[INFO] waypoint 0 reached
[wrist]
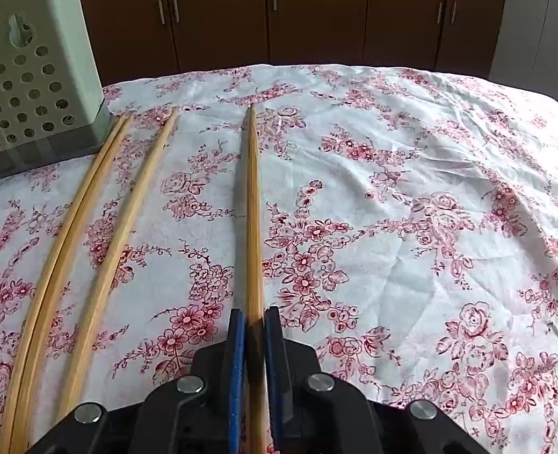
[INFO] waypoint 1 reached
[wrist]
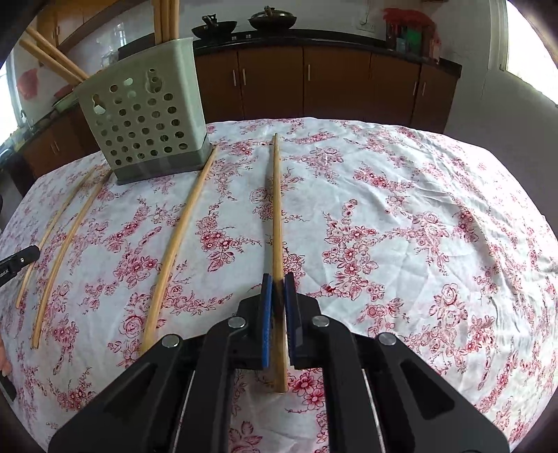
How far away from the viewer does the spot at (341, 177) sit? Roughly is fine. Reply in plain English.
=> The spot at (341, 177) lies at roughly 0.21 m from the camera.
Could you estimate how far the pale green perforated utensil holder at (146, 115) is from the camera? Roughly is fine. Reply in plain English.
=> In this image, the depth of the pale green perforated utensil holder at (146, 115) is roughly 0.16 m.
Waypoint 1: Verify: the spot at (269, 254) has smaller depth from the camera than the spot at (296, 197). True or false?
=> True
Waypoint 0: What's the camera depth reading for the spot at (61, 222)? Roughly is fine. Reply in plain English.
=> The distance between the lens and the spot at (61, 222) is 0.17 m.
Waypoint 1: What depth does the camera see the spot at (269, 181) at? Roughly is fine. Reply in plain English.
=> Looking through the camera, the spot at (269, 181) is about 0.20 m away.
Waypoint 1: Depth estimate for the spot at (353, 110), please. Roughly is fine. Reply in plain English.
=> The distance from the camera to the spot at (353, 110) is 1.22 m.
